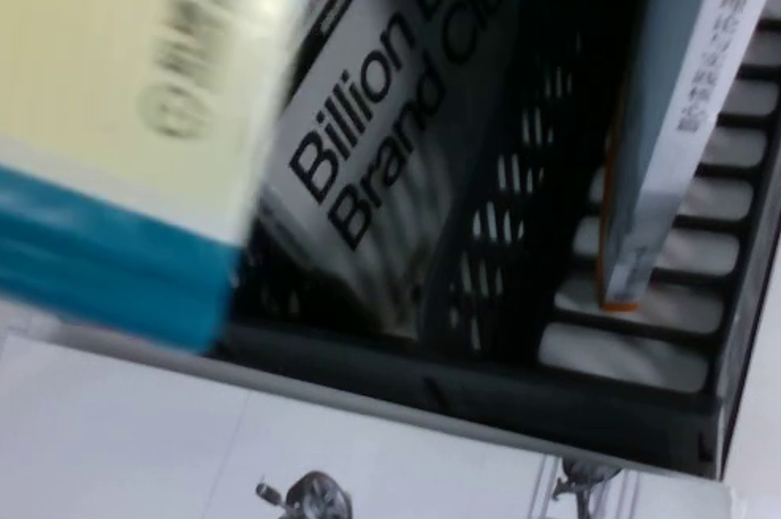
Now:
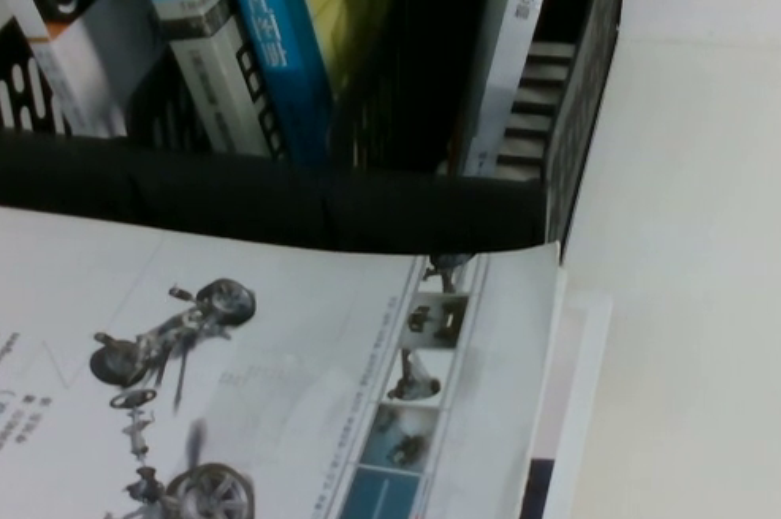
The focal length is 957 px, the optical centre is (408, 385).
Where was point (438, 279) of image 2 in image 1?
[571, 500]
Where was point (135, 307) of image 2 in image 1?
[221, 508]
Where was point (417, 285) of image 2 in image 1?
[545, 506]
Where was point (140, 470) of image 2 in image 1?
out of view
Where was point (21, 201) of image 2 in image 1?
[97, 327]
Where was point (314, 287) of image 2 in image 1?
[420, 493]
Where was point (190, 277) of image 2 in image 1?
[279, 466]
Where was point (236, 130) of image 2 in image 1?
[322, 251]
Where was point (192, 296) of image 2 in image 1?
[281, 498]
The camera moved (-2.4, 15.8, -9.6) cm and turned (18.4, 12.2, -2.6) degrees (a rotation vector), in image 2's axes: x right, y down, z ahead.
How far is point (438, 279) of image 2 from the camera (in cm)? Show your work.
Match in image 1: (571, 500)
Lens distortion: small
With the camera's turn undone = (571, 500) rotated by (-18.4, -12.2, 2.6) degrees = (356, 837)
Disparity in y = 837 − 279 = 558 px
Pixels from centre = 837 − 385 = 452 px
Depth = (focal length × move down − pixels from centre × move ahead) / disparity = (957 × 15.8 − 452 × (-9.6)) / 558 = (15120.6 − (-4339.2)) / 558 = 19459.8 / 558 = 34.9 cm
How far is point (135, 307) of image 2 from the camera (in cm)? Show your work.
Match in image 1: (221, 508)
Lens distortion: small
With the camera's turn undone = (221, 508) rotated by (-18.4, -12.2, 2.6) degrees = (-52, 854)
Disparity in y = 854 − 307 = 547 px
Pixels from centre = 854 − 385 = 469 px
Depth = (focal length × move down − pixels from centre × move ahead) / disparity = (957 × 15.8 − 469 × (-9.6)) / 547 = (15120.6 − (-4502.4)) / 547 = 19623 / 547 = 35.9 cm
